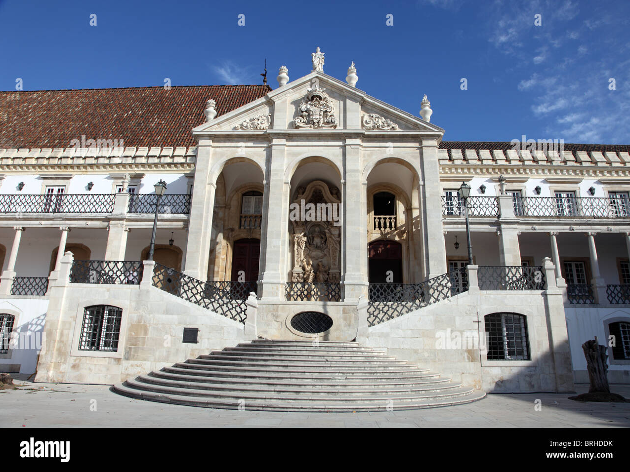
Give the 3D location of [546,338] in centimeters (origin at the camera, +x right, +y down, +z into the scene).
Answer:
(774, 342, 1312)

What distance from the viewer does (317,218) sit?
20.4m

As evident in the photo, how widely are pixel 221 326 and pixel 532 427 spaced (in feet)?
31.1

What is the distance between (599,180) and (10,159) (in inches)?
1303

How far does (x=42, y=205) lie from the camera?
823 inches

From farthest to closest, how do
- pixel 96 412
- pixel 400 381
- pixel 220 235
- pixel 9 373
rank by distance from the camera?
pixel 220 235
pixel 9 373
pixel 400 381
pixel 96 412

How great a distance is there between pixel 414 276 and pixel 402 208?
4.17 metres

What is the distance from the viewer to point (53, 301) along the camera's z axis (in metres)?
14.2

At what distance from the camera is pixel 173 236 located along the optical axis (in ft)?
68.6

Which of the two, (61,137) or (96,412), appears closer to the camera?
(96,412)

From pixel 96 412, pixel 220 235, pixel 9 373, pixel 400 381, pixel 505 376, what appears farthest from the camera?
pixel 220 235

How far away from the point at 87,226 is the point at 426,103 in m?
17.7

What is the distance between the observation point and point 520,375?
41.9 feet

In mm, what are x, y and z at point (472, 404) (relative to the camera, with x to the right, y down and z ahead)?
(4138, 4429, 10354)

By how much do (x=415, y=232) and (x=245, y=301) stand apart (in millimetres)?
9526

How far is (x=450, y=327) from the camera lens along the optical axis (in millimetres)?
13095

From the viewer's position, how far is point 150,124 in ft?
84.1

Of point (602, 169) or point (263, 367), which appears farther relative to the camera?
point (602, 169)

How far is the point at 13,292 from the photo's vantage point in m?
18.6

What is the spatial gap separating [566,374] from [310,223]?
1250 centimetres

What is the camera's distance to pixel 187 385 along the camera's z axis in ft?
33.9

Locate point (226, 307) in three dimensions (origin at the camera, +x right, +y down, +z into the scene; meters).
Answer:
(-3.30, 2.66, 14.71)

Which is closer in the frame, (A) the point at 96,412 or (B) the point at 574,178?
(A) the point at 96,412
